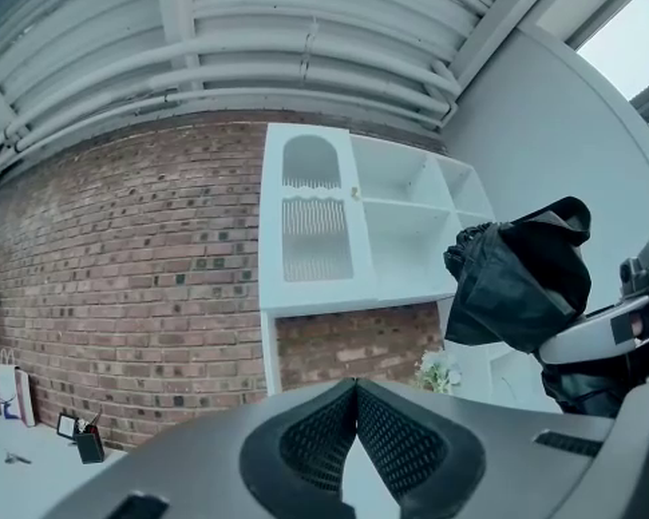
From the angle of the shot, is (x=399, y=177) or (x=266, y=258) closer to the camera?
(x=266, y=258)

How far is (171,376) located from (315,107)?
1.594m

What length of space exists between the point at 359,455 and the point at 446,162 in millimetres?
1246

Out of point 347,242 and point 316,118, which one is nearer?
point 347,242

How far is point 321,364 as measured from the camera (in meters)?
0.702

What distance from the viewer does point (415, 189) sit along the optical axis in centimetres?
90.6

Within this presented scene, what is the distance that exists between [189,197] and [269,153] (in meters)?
0.501

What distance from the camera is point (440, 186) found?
74.2 centimetres

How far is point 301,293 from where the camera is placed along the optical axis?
0.472m

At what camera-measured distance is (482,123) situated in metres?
1.008

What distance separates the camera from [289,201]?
55.7 cm

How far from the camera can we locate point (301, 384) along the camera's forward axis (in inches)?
26.13

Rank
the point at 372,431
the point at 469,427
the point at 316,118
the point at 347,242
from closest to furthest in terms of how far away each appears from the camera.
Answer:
the point at 469,427
the point at 372,431
the point at 347,242
the point at 316,118

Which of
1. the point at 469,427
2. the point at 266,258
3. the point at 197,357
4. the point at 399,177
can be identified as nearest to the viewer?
the point at 469,427

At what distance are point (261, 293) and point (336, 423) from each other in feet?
1.353

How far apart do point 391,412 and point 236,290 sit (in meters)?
0.777

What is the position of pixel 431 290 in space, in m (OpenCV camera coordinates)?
(0.325, 0.092, 0.555)

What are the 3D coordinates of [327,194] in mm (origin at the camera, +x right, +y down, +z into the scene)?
(6, -190, 583)

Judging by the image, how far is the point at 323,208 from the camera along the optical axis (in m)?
0.569

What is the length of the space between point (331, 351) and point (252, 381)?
0.317 meters

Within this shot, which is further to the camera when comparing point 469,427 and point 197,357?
point 197,357

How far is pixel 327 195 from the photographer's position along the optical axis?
0.581 m

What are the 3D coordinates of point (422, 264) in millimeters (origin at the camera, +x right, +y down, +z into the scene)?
(444, 15, 854)
